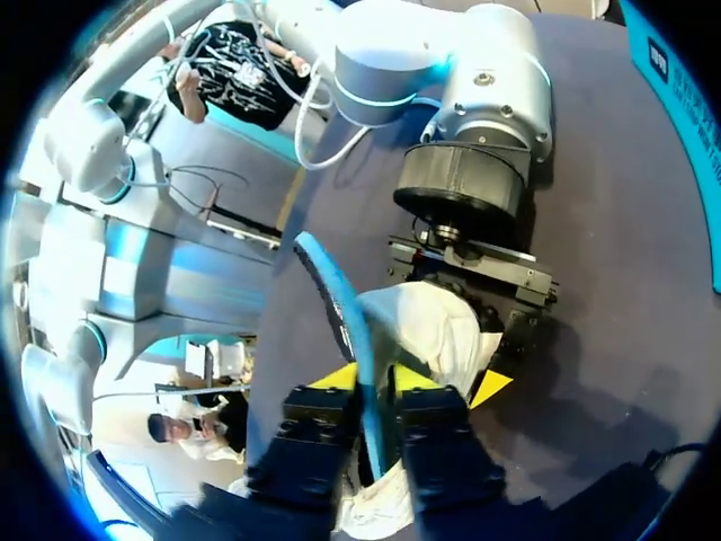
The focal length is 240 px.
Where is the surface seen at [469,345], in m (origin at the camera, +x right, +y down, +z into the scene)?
(0.054, 0.040, 0.128)

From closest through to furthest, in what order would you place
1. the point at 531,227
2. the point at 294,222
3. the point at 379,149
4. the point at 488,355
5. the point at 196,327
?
the point at 488,355 < the point at 531,227 < the point at 379,149 < the point at 294,222 < the point at 196,327

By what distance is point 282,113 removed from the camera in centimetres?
78.9

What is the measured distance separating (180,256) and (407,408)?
27.38 inches

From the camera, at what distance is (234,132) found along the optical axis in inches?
63.11

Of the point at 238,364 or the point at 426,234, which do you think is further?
the point at 238,364

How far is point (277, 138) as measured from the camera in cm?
191.9

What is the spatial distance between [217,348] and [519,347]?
201.9 centimetres

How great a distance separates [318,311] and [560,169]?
1.099 ft

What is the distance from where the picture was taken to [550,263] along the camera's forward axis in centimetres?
15.7

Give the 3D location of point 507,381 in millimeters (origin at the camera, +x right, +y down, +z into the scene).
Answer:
(87, 69, 129)

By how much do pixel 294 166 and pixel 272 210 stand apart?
518mm

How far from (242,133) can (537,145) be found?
2.403 m

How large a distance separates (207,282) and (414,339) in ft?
2.175

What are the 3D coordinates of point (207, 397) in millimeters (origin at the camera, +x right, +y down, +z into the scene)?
(-1628, 1159, 1637)

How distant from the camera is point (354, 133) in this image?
367 millimetres

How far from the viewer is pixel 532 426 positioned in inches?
5.22

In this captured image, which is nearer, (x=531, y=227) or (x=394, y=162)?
(x=531, y=227)

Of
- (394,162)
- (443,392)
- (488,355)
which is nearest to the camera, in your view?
(443,392)

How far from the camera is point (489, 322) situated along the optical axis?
16.2 cm

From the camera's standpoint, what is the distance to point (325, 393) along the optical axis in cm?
8.4

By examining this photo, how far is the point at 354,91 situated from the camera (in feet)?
0.624

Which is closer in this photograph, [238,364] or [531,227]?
[531,227]
